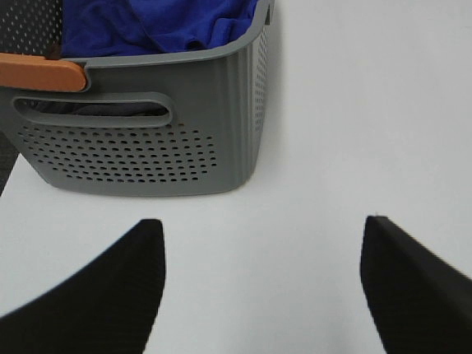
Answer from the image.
Lining my fingers up with the grey basket at (148, 141) takes a sideways move of 3.7 in to the left.
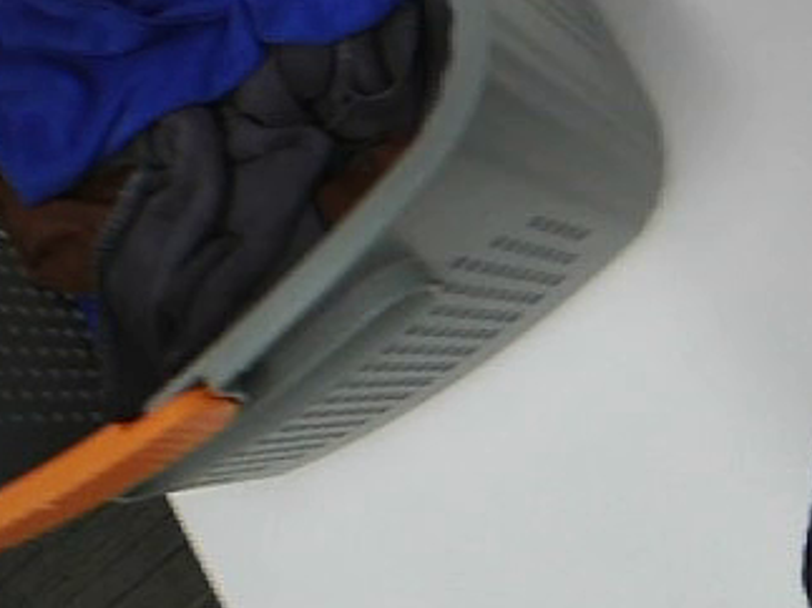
Lining my fingers up with the grey basket at (526, 131) takes a sideways move of 2.2 in to the right.
